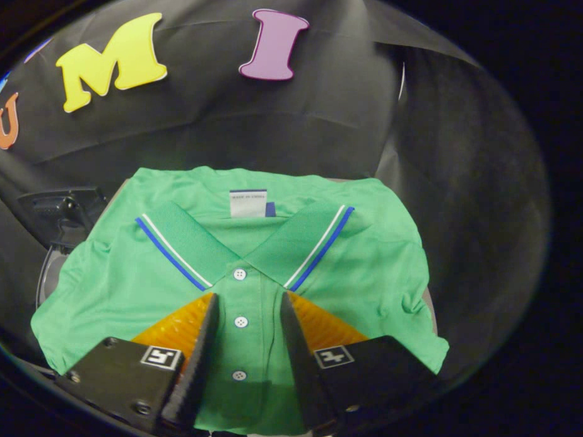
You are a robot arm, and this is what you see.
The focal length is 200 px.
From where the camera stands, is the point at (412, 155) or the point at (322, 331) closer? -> The point at (322, 331).
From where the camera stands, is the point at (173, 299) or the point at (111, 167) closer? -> The point at (173, 299).
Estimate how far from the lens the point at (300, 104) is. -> 48.1 centimeters.
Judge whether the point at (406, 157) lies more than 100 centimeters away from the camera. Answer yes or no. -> No.
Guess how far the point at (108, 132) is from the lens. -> 35.8 centimeters.
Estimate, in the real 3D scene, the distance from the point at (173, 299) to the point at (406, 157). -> 61.7 centimeters.
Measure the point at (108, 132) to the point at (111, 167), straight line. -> 15.6 centimeters.
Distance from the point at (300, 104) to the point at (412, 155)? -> 34.8 centimeters.
